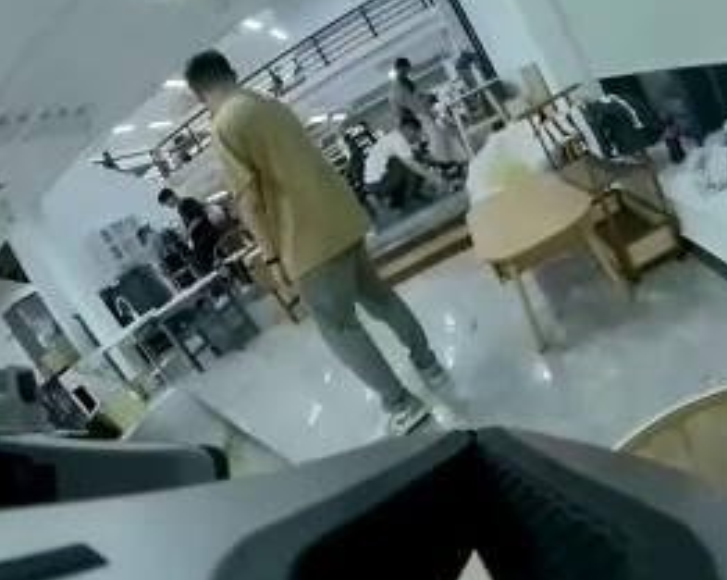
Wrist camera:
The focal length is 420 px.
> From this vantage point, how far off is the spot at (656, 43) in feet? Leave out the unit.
3.7
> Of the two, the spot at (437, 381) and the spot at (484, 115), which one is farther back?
spot at (484, 115)
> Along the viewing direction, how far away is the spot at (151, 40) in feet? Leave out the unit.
11.0
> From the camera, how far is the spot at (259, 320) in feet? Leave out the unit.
15.2
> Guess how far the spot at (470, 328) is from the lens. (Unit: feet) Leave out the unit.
7.0
